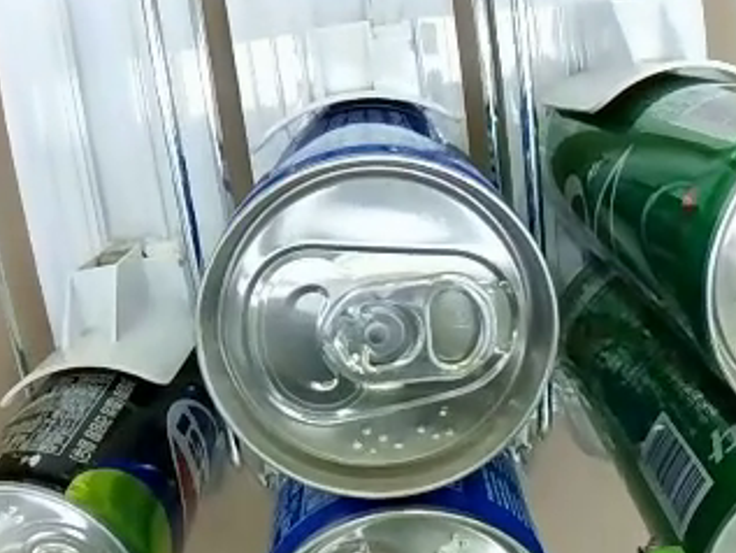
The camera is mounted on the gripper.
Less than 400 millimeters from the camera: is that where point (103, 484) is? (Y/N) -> Y.
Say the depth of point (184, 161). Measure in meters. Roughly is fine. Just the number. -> 0.25
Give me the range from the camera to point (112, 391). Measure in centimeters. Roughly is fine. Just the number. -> 19
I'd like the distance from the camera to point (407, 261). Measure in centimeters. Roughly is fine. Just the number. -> 12
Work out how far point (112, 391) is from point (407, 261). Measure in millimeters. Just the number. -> 101
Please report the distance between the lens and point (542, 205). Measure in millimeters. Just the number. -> 248
